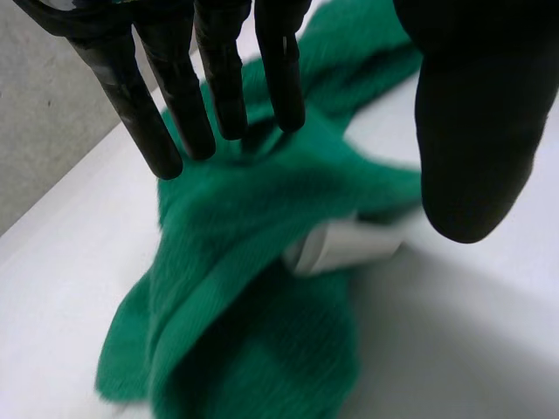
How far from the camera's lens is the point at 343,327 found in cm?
15.5

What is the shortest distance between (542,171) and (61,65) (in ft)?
2.162

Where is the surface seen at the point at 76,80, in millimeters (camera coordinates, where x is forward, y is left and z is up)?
(575, 345, 223)

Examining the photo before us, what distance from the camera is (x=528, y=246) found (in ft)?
0.500

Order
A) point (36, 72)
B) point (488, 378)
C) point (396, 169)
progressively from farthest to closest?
point (36, 72) > point (396, 169) > point (488, 378)

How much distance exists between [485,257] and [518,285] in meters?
0.017

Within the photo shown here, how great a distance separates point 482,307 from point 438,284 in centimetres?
2.0

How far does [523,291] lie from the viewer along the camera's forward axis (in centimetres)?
14.3

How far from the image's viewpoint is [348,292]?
169 mm

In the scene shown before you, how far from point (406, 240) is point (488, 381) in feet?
0.228

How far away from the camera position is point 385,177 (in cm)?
19.6

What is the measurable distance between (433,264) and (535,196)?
0.198ft

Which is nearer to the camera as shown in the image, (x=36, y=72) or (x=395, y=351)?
(x=395, y=351)

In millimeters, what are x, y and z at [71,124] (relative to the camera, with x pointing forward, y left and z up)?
(592, 364, 154)

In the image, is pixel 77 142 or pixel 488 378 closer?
pixel 488 378

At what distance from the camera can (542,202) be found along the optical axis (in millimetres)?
162

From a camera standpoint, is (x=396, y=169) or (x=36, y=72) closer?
(x=396, y=169)

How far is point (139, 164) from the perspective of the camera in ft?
1.406

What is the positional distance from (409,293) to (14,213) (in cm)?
68.1

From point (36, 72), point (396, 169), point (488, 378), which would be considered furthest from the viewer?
point (36, 72)

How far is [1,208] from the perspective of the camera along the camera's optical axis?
58.0 cm

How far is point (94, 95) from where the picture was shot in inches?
23.62

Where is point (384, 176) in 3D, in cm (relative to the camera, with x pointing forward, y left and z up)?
(19.7, -6.0, 2.1)
